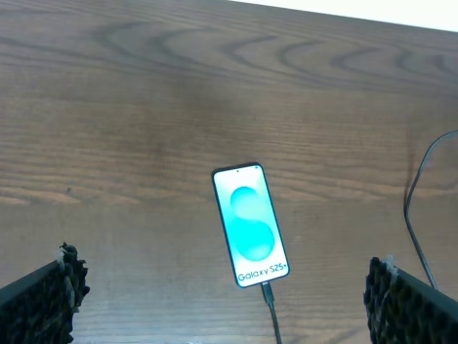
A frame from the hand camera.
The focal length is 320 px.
Check whether the width of the phone is under 3 cm.
no
In this picture, how far from the camera is the phone?
about 42.0 cm
Report the longest visible dimension of the phone.
about 15.9 cm
